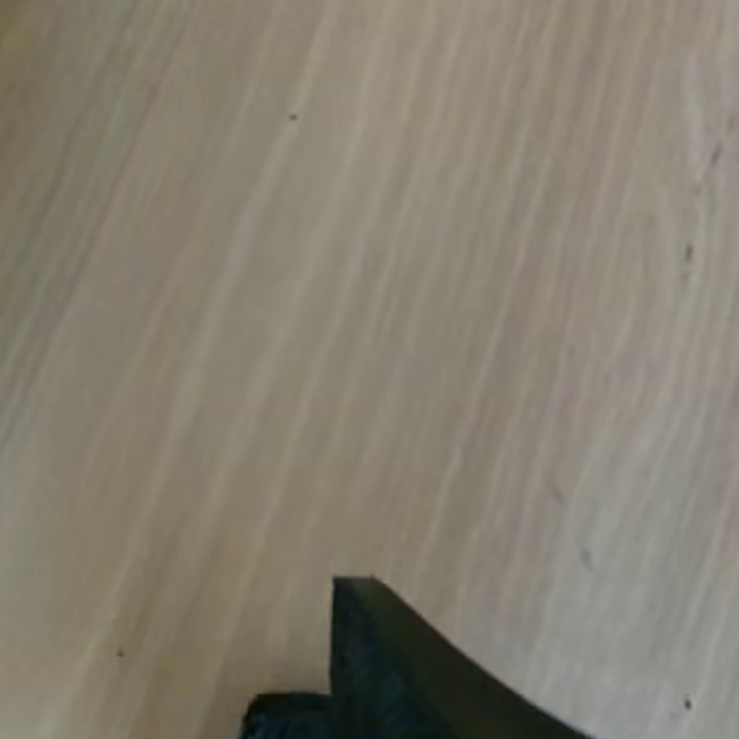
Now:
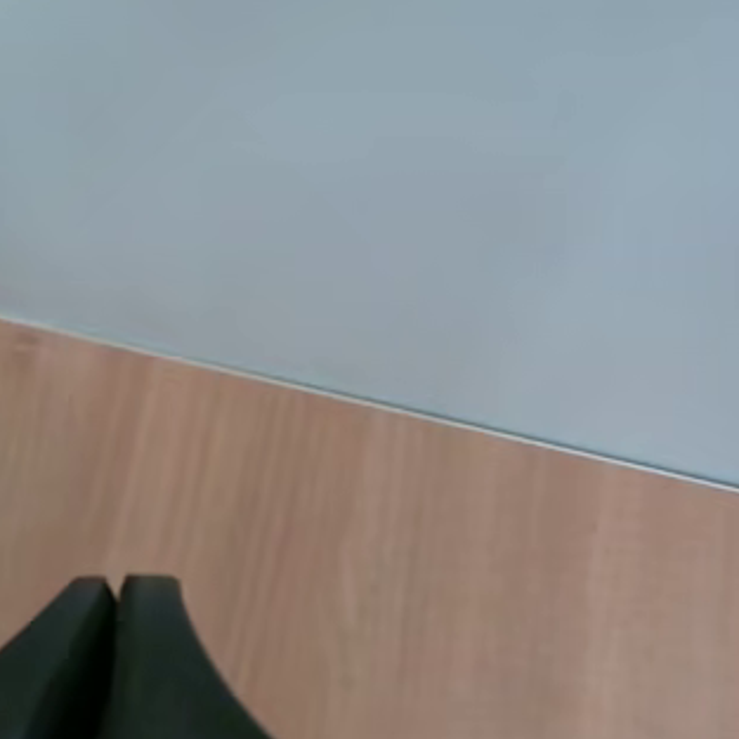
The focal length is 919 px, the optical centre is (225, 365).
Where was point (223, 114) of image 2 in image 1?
out of view
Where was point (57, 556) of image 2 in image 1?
[237, 33]
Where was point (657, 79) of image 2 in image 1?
out of view
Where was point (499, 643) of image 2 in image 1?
out of view
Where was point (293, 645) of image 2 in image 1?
[607, 191]
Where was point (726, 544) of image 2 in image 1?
out of view
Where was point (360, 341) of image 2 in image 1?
out of view
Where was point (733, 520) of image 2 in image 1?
out of view
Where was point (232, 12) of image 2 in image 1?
out of view
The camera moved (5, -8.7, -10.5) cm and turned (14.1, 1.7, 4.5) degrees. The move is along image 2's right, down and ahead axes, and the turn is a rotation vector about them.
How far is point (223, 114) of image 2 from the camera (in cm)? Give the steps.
Match in image 1: out of view, so can't triangulate
Depth by eye ≈ 21.7 cm
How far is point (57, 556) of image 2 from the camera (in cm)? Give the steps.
Match in image 1: (237, 33)
Lens distortion: small
With the camera's turn undone = (237, 33) rotated by (-14.1, -1.7, -4.5) degrees = (194, 273)
Parallax in y = 273 − 556 = -283 px
Pixels from centre = 273 − 365 = -92 px
Depth = (focal length × move down − pixels from centre × move ahead) ÷ parallax = (919 × (-8.7) − (-92) × (-10.5)) ÷ (-283) = (-7995.3 − 966) ÷ (-283) = -8961.3 ÷ (-283) = 31.7 cm
